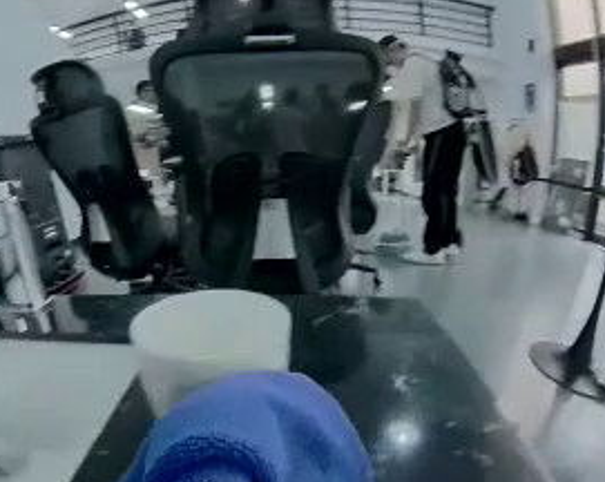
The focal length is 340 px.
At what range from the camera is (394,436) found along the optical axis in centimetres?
19.6

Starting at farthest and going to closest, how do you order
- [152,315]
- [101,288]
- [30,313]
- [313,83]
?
[101,288] → [313,83] → [30,313] → [152,315]

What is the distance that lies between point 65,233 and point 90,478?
7.492 ft

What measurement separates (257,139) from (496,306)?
5.970 feet

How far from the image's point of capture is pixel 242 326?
17.9 centimetres

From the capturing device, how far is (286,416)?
4.02 inches

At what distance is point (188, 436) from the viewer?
83 mm

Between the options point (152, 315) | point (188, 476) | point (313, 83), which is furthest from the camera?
point (313, 83)

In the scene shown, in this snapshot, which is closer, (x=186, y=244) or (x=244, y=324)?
(x=244, y=324)

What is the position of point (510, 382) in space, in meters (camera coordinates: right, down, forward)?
(0.868, 0.504, 1.263)

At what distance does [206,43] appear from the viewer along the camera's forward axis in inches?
26.69

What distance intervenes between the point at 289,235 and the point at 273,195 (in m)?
0.107

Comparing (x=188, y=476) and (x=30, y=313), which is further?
(x=30, y=313)

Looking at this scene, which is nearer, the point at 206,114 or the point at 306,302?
the point at 306,302

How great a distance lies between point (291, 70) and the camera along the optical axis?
0.734 meters

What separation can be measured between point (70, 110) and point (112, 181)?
286 millimetres

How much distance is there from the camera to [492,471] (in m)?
0.170

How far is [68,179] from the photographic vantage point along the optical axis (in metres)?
1.149

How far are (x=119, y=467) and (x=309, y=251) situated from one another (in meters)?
0.801

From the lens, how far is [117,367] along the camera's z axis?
288 mm

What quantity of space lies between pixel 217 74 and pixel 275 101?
137 mm

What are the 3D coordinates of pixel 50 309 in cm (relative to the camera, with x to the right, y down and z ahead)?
(-32.0, 7.2, 34.8)

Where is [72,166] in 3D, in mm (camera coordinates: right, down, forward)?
(-819, -329, 1095)
